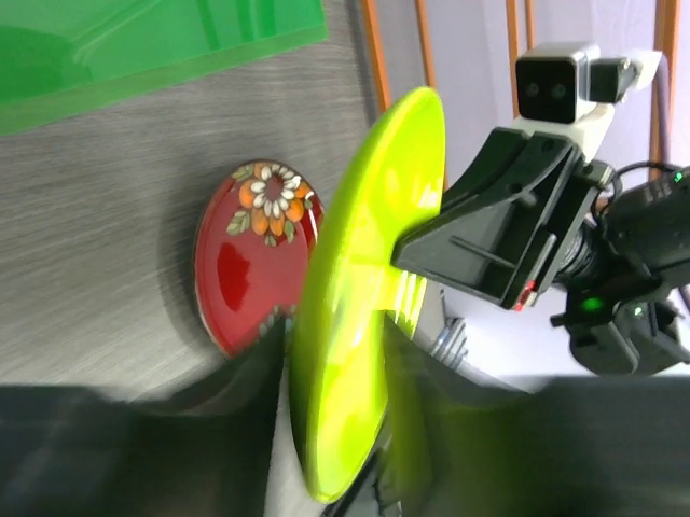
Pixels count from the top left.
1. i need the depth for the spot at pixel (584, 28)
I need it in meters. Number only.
0.562
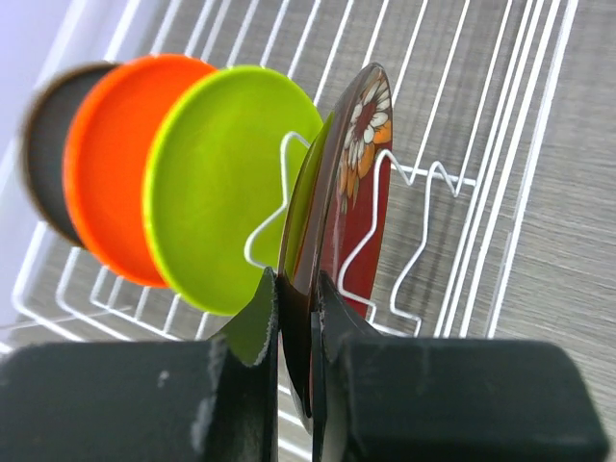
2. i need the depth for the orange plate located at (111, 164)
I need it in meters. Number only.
0.214
